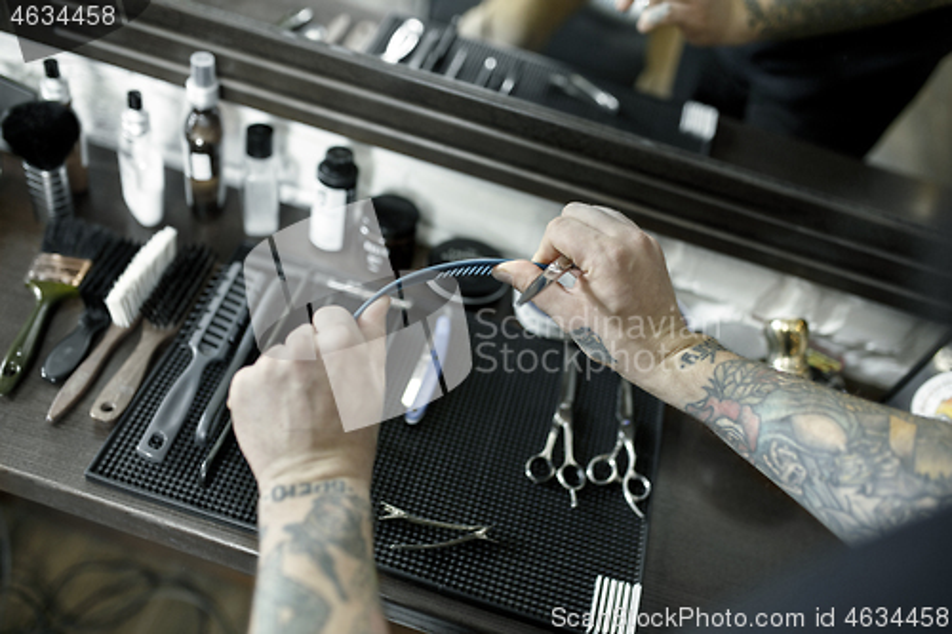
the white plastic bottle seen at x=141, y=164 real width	36 millimeters
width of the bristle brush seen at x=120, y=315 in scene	32 millimeters
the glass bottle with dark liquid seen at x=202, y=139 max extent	145 millimeters
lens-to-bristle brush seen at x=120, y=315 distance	846 millimeters
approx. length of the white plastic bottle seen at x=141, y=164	121 millimeters
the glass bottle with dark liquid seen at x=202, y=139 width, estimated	33 millimeters
